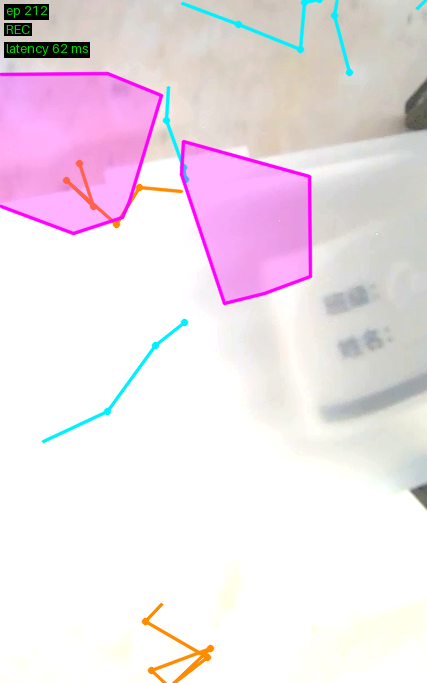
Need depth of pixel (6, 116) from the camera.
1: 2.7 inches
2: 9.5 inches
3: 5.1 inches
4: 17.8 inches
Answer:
1
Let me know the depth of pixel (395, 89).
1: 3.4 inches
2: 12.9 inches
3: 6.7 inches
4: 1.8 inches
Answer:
1
